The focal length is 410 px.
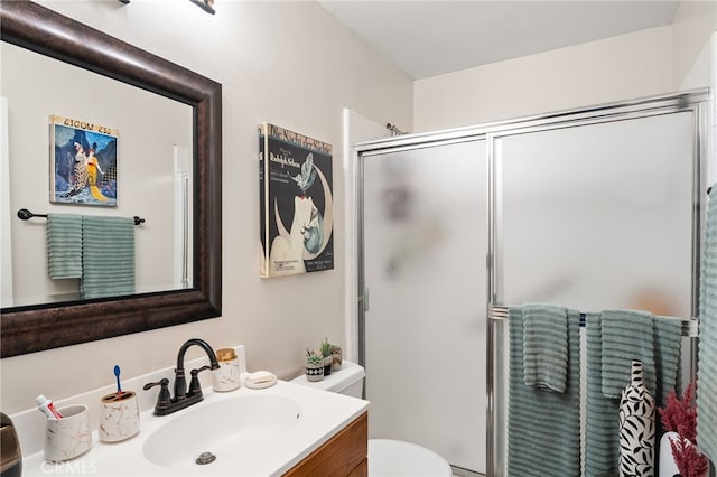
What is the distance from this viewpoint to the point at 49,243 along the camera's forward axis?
1013mm

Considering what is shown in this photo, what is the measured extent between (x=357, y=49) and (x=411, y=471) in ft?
6.96

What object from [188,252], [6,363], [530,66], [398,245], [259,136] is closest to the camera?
[6,363]

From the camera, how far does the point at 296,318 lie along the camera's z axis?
1830mm

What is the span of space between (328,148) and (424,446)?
1.56 meters

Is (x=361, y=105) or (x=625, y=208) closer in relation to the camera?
(x=625, y=208)

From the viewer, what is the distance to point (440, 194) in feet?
6.57

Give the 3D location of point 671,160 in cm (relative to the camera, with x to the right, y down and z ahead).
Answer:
(115, -29, 151)

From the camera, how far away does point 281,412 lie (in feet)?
4.27

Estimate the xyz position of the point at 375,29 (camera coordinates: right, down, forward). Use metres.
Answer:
(0.09, -1.13, 2.22)

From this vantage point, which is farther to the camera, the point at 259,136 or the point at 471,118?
the point at 471,118

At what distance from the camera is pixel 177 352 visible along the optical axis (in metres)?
1.31

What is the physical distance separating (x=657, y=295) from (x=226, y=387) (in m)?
1.58

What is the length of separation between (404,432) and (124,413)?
58.6 inches

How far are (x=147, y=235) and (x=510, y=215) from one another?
1.43 meters

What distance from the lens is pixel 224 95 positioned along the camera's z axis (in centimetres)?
150

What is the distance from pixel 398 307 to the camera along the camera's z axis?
7.01ft

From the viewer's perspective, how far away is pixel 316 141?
192 cm

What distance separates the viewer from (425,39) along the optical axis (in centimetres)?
234

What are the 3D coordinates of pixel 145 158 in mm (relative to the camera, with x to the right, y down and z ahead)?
(-641, -241, 1231)

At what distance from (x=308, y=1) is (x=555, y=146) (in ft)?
4.27

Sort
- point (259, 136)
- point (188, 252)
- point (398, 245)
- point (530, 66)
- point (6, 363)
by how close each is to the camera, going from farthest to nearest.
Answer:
point (530, 66), point (398, 245), point (259, 136), point (188, 252), point (6, 363)

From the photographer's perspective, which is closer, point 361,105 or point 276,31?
point 276,31
